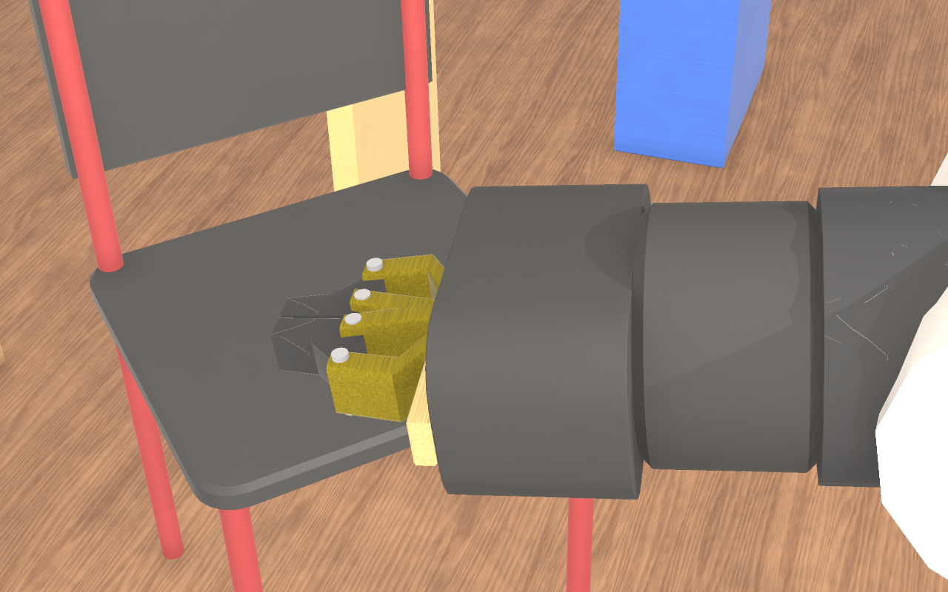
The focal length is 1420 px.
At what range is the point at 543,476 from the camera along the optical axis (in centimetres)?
34.8

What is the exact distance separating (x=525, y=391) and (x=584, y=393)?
1.4 cm

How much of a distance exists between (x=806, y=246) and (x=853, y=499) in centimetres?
163.4

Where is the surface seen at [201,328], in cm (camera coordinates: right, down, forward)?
(-28.3, 3.3, 147.1)

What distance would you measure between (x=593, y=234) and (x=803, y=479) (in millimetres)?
1634

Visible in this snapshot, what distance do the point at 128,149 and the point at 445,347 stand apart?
1224 mm

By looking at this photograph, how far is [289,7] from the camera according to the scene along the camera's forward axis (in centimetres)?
149.7

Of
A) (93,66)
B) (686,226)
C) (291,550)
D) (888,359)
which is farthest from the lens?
(291,550)

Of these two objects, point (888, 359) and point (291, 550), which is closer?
point (888, 359)

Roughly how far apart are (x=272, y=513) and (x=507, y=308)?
160.2 centimetres

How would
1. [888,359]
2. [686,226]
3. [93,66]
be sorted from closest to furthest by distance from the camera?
[888,359]
[686,226]
[93,66]

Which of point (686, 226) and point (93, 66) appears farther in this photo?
point (93, 66)

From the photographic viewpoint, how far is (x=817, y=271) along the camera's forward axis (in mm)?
335

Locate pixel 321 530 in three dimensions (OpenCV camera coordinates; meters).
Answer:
(-0.200, 0.309, 1.866)

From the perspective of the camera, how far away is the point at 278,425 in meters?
1.350

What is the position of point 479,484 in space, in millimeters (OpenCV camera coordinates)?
(1, 47, 354)

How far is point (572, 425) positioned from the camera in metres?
0.337

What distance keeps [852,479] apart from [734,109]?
7.390 ft

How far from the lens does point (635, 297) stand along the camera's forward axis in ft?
1.122

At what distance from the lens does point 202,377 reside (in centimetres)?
140.7

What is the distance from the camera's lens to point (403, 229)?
5.268 ft

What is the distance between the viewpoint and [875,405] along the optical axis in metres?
0.328
